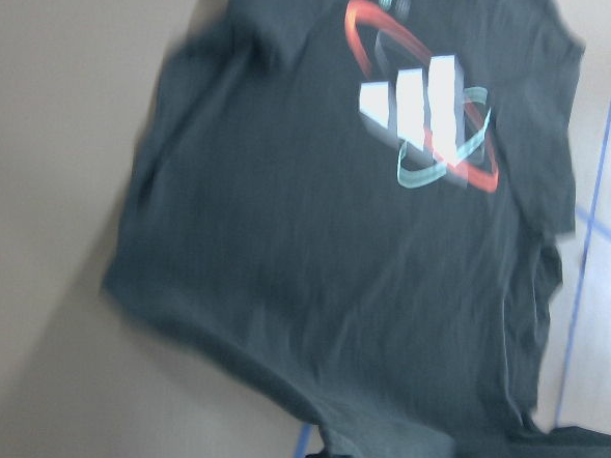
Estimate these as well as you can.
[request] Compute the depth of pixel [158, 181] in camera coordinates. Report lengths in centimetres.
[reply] Roughly 34.3 centimetres.
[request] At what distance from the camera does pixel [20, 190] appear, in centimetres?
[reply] Roughly 29.6 centimetres.
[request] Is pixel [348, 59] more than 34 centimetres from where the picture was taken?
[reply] Yes.
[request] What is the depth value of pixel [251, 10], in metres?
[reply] Roughly 0.383 metres.
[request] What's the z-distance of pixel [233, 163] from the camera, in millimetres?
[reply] Roughly 376 millimetres.
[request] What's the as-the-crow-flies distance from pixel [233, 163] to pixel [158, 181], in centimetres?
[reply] Roughly 6.2 centimetres.
